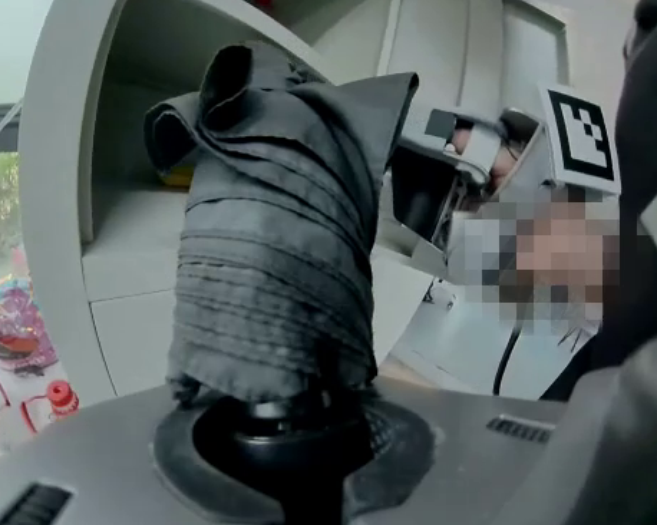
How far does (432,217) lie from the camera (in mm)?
184

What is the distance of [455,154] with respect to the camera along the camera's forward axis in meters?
0.134

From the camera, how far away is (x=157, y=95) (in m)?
0.274

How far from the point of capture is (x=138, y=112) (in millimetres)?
263

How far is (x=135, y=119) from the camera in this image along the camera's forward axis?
0.265m

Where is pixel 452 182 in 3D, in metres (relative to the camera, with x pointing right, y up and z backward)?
(0.104, 0.064, -0.167)

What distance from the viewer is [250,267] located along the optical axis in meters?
0.069

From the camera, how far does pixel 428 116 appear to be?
0.128 m

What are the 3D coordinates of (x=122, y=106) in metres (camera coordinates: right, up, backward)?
(-0.368, 0.298, -0.234)

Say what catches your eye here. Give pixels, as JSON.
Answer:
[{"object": "folded black umbrella", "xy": [277, 250]}]

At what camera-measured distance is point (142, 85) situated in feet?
0.795
